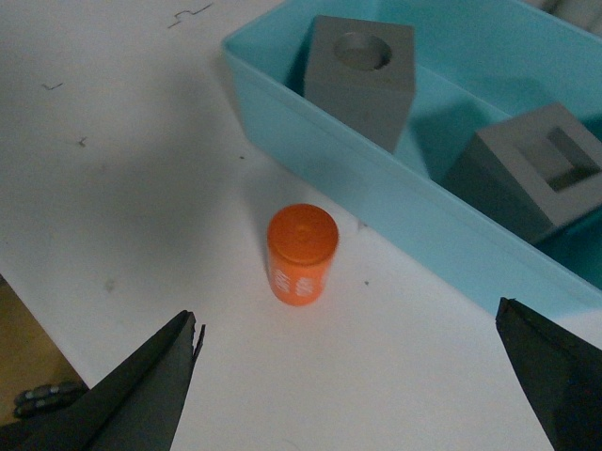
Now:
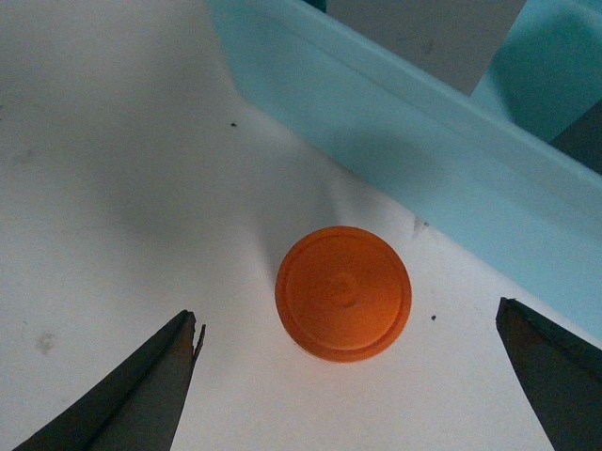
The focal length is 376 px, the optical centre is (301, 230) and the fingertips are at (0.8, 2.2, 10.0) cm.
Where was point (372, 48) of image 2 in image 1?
[328, 117]
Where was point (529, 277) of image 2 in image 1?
[427, 258]
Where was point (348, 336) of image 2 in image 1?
[304, 255]
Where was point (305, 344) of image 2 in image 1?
[280, 258]
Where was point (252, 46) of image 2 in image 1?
[258, 109]
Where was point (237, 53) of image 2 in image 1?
[248, 112]
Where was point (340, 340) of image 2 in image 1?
[299, 257]
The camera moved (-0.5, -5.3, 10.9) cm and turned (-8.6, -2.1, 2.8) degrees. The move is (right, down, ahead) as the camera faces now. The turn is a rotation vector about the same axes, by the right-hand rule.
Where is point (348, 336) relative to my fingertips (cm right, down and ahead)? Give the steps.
In image 1: (304, 255)
Lens distortion: small
Without the rotation = (304, 255) rotated by (8.6, 2.1, -2.8) degrees = (318, 198)
Disparity in y = 198 − 336 = -138 px
Pixels from centre = 198 − 230 = -32 px
Depth = (focal length × move down − pixels from centre × move ahead) / disparity = (376 × (-5.3) − (-32) × 10.9) / (-138) = (-1992.8 − (-348.8)) / (-138) = -1644 / (-138) = 11.9 cm
Right of the camera = (x − centre x) × depth / focal length = (348 − 301) × 11.9 / 376 = 1.5 cm
Down from the camera = (y − centre y) × depth / focal length = (336 − 230) × 11.9 / 376 = 3.4 cm
Offset = (right, down, depth) − fingertips = (1.5, 3.4, 11.9) − (0.8, 2.2, 10.0) = (0.7, 1.2, 1.9) cm
Between the fingers? no
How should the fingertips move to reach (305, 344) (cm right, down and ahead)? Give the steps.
In image 1: (280, 258)
Lens distortion: small
Without the rotation = (280, 258) rotated by (8.6, 2.1, -2.8) degrees = (294, 202)
Disparity in y = 202 − 344 = -142 px
Pixels from centre = 202 − 230 = -28 px
Depth = (focal length × move down − pixels from centre × move ahead) / disparity = (376 × (-5.3) − (-28) × 10.9) / (-142) = (-1992.8 − (-305.2)) / (-142) = -1687.6 / (-142) = 11.9 cm
Right of the camera = (x − centre x) × depth / focal length = (305 − 301) × 11.9 / 376 = 0.1 cm
Down from the camera = (y − centre y) × depth / focal length = (344 − 230) × 11.9 / 376 = 3.6 cm
Offset = (right, down, depth) − fingertips = (0.1, 3.6, 11.9) − (0.8, 2.2, 10.0) = (-0.7, 1.4, 1.9) cm
Between the fingers? no
